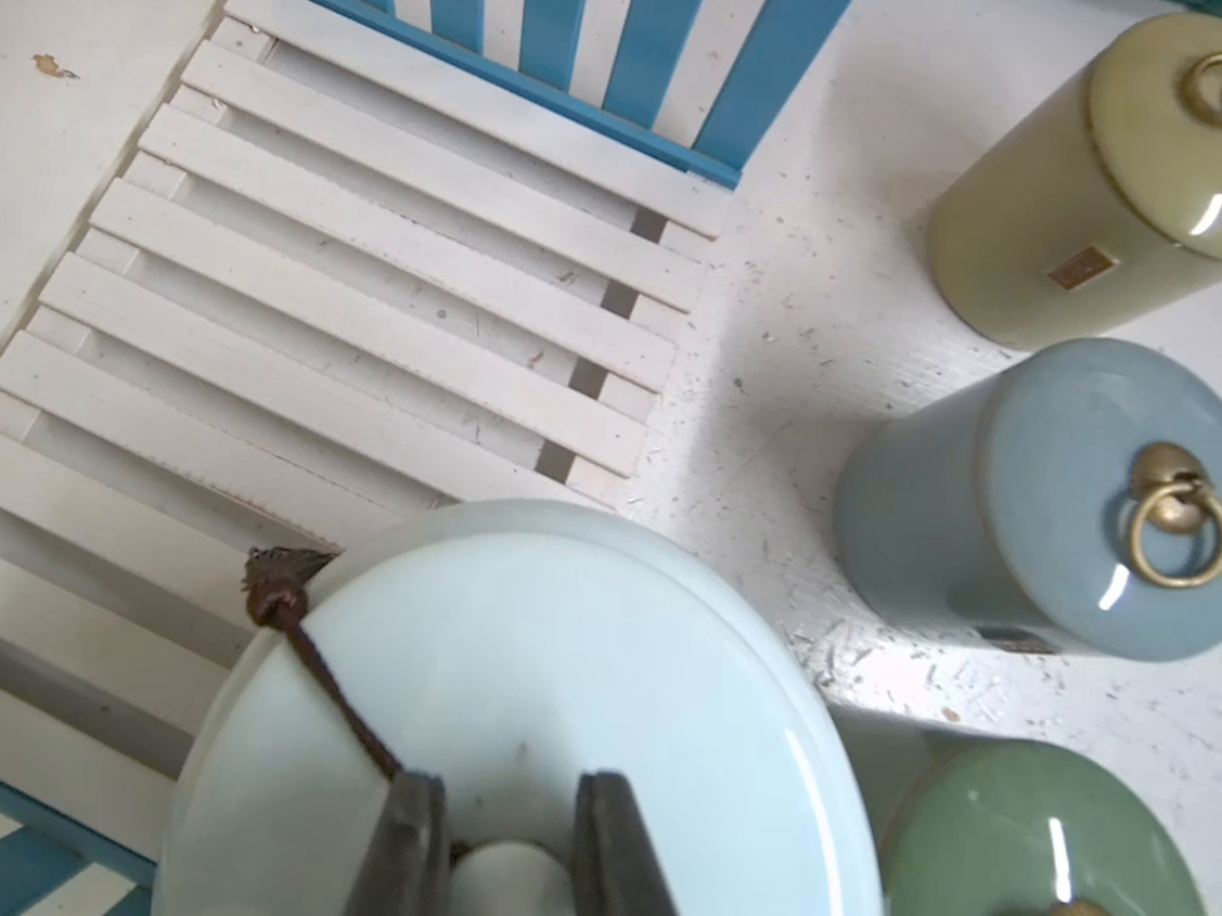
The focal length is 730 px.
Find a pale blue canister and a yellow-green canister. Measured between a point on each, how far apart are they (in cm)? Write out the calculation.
Pale blue canister: pixel (1052, 514), depth ≈ 18.2 cm
Yellow-green canister: pixel (1160, 179), depth ≈ 21.3 cm
Offset in the image plane ≈ 10.3 cm
Depth offset = 21.3 − 18.2 = 3.1 cm
Total distance = √(offset in the image plane² + depth offset²) = √(10.3² + 3.1²) = 10.8 cm
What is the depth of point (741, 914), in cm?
9.9
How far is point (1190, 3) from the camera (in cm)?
33.9
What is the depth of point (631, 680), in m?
0.105
